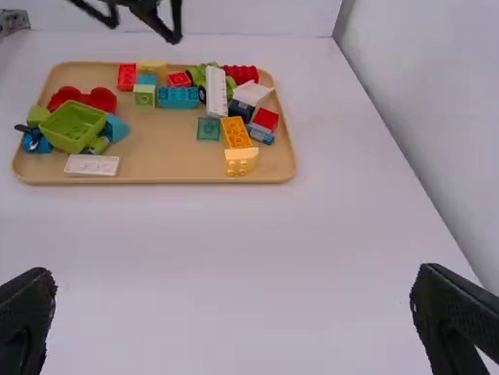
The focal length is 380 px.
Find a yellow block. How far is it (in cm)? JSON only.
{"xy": [242, 159], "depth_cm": 50.0}
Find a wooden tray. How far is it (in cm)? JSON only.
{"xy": [161, 152], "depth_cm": 53.3}
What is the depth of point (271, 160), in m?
0.545
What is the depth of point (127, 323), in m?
0.369
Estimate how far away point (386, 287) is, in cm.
42.8
